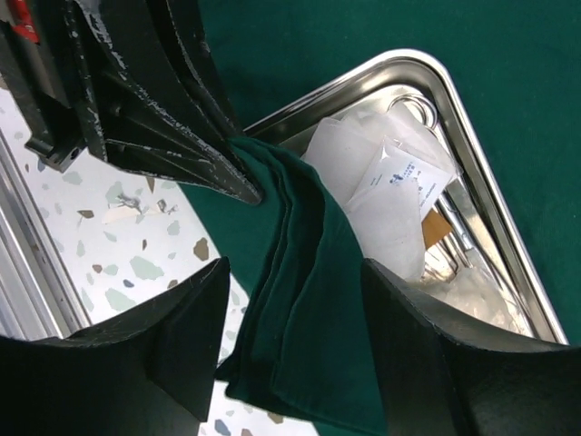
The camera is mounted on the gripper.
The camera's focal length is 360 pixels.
The picture puts pixel 151,123 at a depth of 0.160 m.
The picture puts pixel 73,58 at a depth of 0.118 m.
The picture puts pixel 160,252 at a depth of 0.309 m.
The picture puts pixel 451,129 at a depth of 0.224 m.
The picture puts pixel 40,314 at a depth of 0.354 m.
The picture puts pixel 55,262 at a depth of 0.341 m.
